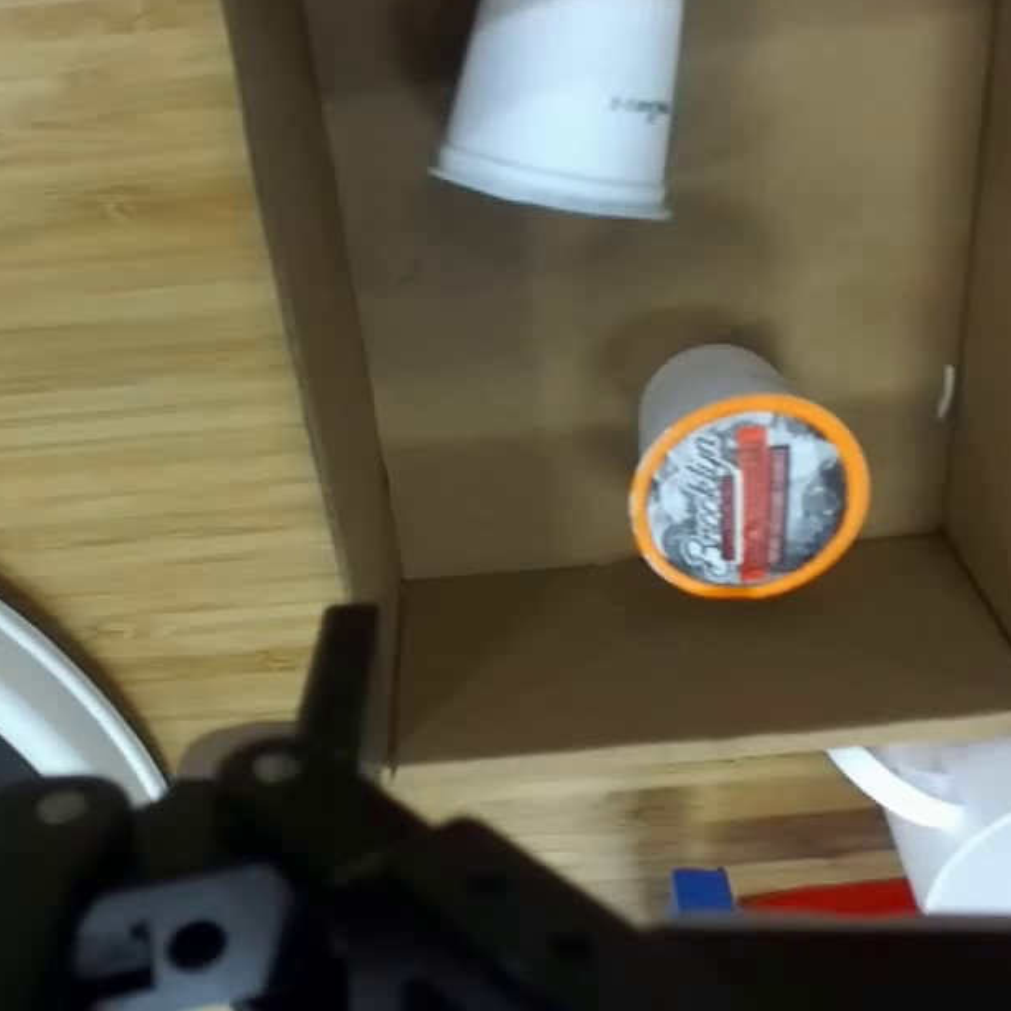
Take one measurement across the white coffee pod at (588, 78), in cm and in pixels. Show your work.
Actual span ~ 3.9 cm
Edge pixels: (463, 56), (674, 94)
Apparent span = sqrt((674 - 463)**2 + (94 - 56)**2) = 214 px
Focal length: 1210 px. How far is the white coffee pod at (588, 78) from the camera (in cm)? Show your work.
Depth = focal length * actual span / apparent span = 1210 * 3.9 / 214 = 22.1 cm
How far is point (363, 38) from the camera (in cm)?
25.3
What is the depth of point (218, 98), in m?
0.259
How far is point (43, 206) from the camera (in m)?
0.270
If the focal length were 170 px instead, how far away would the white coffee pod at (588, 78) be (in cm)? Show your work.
Depth = focal length * actual span / apparent span = 170 * 3.9 / 214 = 3.1 cm
